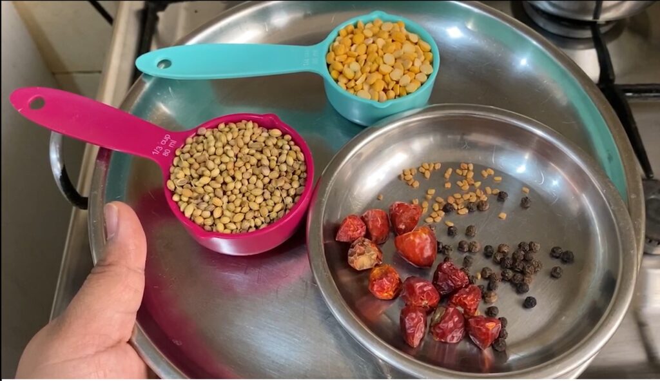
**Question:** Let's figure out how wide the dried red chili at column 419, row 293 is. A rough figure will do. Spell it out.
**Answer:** Seventeen millimetres.

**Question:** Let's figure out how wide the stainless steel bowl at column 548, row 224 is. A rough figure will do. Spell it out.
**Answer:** One hundred fifty-five millimetres.

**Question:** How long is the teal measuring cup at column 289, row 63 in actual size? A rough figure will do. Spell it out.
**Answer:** One hundred forty-eight millimetres.

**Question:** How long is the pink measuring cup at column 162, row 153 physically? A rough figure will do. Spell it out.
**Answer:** One hundred forty-eight millimetres.

